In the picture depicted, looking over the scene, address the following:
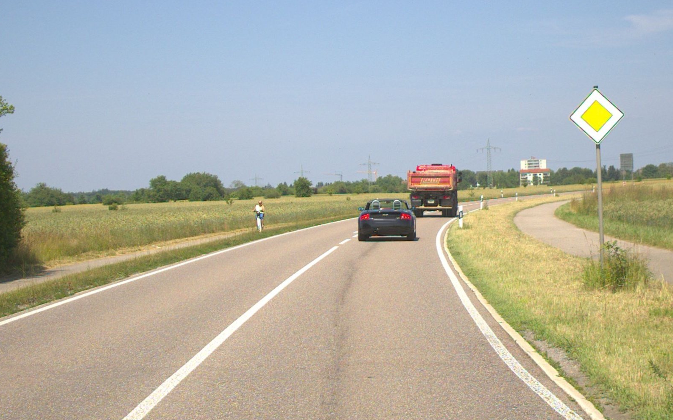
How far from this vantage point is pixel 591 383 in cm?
1206

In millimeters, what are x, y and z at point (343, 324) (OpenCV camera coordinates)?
(83, 1330, 16974)

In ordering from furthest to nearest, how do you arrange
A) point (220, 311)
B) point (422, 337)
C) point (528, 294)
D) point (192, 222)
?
1. point (192, 222)
2. point (528, 294)
3. point (220, 311)
4. point (422, 337)

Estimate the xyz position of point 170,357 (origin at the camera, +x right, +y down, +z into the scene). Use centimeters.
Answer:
(-157, 138, 1369)

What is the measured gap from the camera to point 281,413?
10096 mm

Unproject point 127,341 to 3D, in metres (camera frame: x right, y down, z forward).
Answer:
(-2.17, 1.36, 15.11)

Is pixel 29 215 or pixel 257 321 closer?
pixel 257 321

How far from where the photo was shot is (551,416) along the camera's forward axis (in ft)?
33.1

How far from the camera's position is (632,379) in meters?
11.6

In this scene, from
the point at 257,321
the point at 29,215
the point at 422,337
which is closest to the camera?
the point at 422,337

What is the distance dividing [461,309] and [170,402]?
29.1ft

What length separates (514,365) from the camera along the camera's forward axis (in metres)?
13.0

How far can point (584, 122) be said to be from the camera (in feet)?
70.0

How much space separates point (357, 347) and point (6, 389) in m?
4.13

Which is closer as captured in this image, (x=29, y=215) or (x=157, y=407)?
(x=157, y=407)

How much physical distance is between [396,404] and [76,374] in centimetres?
314

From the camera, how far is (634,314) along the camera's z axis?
1739 cm

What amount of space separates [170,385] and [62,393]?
35.0 inches

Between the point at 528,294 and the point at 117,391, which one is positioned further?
the point at 528,294

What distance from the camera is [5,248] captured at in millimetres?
37993

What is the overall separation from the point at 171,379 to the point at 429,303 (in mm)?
8359

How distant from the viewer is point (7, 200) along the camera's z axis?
1480 inches

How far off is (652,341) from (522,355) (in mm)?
1644
